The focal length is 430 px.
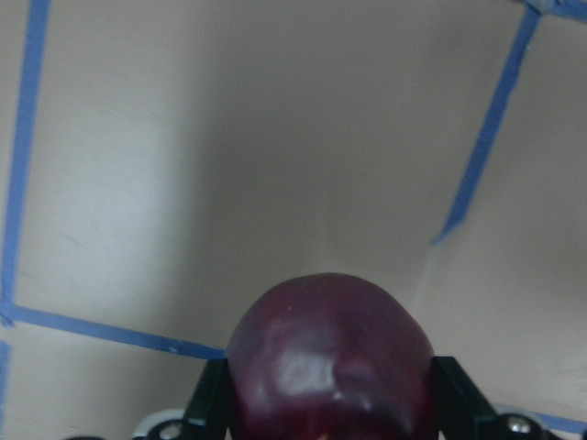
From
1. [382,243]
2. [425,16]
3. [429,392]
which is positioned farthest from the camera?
[382,243]

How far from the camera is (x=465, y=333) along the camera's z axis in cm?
26.1

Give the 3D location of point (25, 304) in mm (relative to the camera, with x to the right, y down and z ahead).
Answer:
(-162, 50, 254)

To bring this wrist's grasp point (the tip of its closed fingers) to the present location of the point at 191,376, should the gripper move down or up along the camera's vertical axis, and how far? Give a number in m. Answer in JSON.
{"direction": "down", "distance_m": 0.039}

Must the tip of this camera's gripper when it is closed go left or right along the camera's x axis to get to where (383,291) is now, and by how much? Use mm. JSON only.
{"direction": "right", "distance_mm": 20}

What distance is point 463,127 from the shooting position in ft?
0.76

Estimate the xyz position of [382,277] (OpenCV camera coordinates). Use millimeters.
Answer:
(51, 33, 252)

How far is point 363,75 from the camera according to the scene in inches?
8.85

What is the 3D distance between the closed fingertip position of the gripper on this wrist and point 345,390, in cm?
4.4

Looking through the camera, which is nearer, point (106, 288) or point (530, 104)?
point (530, 104)

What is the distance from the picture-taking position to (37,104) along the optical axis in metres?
0.23

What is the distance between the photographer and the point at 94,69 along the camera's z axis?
0.22 meters

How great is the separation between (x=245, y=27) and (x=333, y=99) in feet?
0.19

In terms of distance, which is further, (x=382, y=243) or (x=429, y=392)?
(x=382, y=243)

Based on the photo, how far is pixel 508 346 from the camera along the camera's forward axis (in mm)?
263

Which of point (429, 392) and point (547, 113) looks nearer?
point (429, 392)

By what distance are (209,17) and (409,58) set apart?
0.346 feet

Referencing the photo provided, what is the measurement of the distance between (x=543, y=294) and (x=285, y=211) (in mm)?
163

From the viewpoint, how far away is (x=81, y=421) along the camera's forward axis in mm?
274

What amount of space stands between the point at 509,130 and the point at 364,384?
0.581 ft

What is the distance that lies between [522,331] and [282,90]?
0.20 m

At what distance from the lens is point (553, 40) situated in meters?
0.22

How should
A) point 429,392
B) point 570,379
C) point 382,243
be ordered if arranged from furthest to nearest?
point 570,379 → point 382,243 → point 429,392

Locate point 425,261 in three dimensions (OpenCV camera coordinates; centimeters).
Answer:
(7.6, 2.3, 25.0)

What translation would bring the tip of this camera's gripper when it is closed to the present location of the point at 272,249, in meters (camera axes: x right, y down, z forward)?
(-0.026, -0.041, 0.087)

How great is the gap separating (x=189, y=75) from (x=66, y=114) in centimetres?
7.0

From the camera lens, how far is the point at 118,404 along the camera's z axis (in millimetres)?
271
